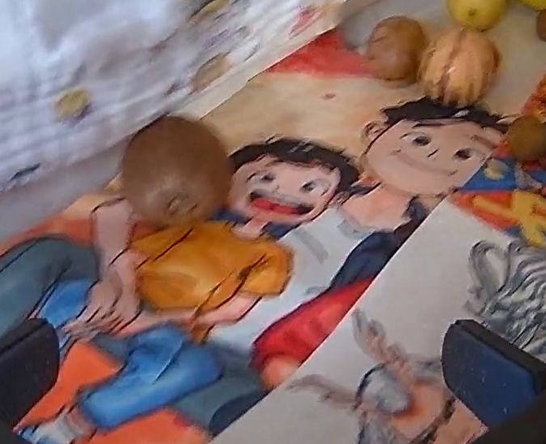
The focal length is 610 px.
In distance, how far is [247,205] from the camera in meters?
0.313

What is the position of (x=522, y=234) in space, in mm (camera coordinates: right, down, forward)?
(121, 7, 276)

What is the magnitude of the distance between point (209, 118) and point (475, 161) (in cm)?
16.1

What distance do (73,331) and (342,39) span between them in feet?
1.013

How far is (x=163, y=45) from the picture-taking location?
0.247 meters

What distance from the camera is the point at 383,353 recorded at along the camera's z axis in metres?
0.232

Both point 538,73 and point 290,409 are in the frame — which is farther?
point 538,73

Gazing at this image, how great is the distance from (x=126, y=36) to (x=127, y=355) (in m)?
0.127

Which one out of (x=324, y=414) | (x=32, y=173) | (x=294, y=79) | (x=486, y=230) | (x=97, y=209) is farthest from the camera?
(x=294, y=79)

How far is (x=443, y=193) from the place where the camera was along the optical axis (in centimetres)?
31.1

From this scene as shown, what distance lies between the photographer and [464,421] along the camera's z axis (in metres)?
0.205

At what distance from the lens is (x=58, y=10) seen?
8.05 inches

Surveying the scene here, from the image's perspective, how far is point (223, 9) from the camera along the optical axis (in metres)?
0.268

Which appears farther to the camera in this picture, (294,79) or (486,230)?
(294,79)

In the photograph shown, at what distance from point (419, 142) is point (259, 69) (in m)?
0.111

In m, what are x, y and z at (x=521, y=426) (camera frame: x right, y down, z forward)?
(0.035, 0.029, 0.076)

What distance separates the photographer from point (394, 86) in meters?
0.405

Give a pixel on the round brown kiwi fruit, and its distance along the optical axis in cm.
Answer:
(175, 172), 27.7 cm
